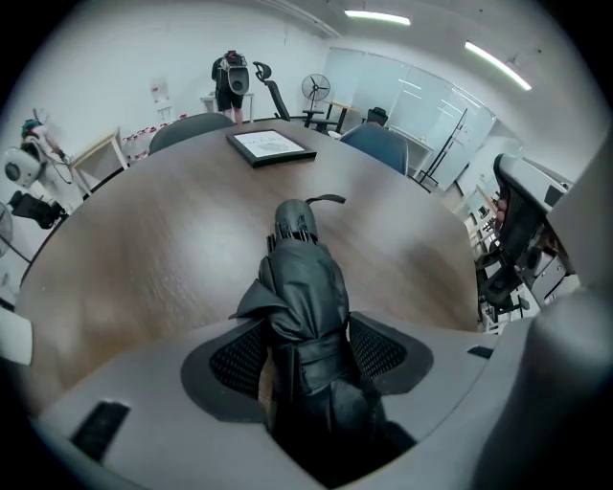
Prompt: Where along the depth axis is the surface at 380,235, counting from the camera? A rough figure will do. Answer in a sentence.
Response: The range from the camera to the surface at 380,235 is 20 cm.

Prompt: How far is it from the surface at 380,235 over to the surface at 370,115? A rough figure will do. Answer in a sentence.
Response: Taking depth into account, the surface at 380,235 and the surface at 370,115 are 400 cm apart.

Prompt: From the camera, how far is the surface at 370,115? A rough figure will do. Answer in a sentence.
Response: Seen from the camera, the surface at 370,115 lies at a depth of 253 cm.

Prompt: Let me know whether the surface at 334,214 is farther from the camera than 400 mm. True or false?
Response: false

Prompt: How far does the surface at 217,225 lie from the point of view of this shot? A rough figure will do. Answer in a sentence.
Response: The range from the camera to the surface at 217,225 is 16 cm.

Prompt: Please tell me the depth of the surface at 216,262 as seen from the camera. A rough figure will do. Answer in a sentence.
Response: In this image, the depth of the surface at 216,262 is roughly 14 cm.

